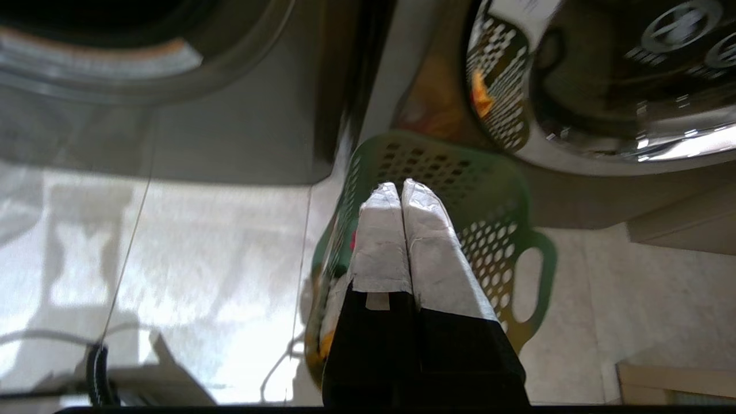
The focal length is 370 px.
| point-to-point distance the surface at (306, 177)–the surface at (663, 55) | 24.0 inches |
| camera-to-surface at (126, 393) distance | 25.4 inches |
| the surface at (663, 55)/the surface at (165, 387) closer to camera | the surface at (663, 55) |
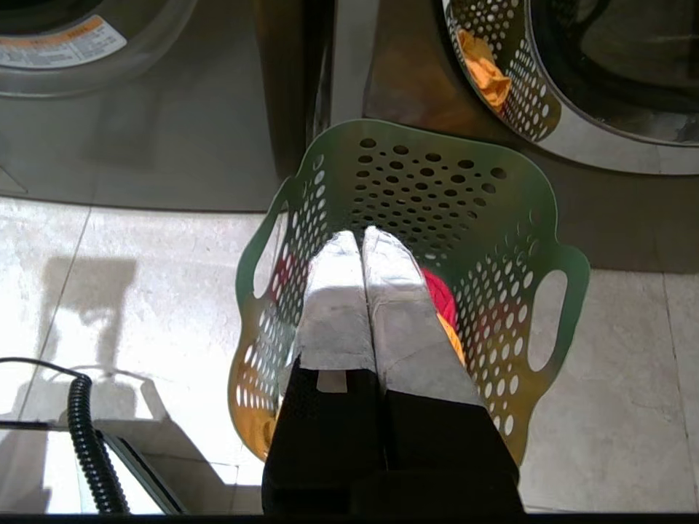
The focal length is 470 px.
| point-to-point distance the surface at (91, 257)–the surface at (353, 126) | 20.7 inches |
| camera-to-surface at (5, 252) distance | 30.3 inches |
| the surface at (297, 135)/the surface at (91, 257) closer to camera | the surface at (297, 135) |
